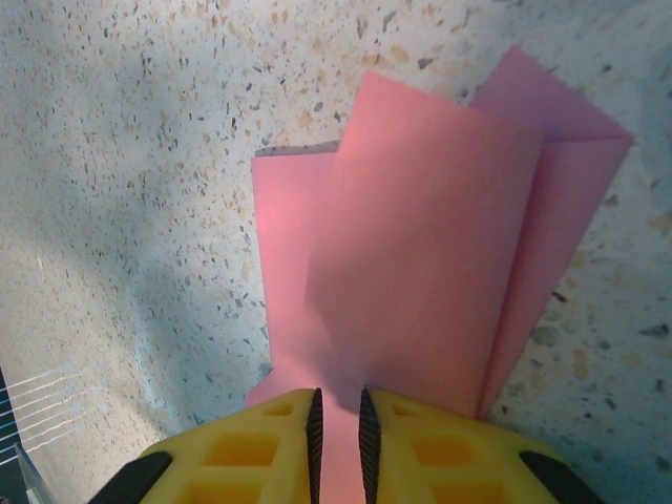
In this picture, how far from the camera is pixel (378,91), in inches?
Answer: I'd estimate 2.8in.
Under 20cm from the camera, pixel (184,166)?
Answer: yes
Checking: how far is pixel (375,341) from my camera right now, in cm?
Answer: Close to 8.4cm.
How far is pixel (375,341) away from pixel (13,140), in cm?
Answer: Approximately 28.1cm.
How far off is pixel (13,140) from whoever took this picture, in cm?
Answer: The depth is 25.1cm.
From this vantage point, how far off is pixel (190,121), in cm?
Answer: Looks like 11.7cm.
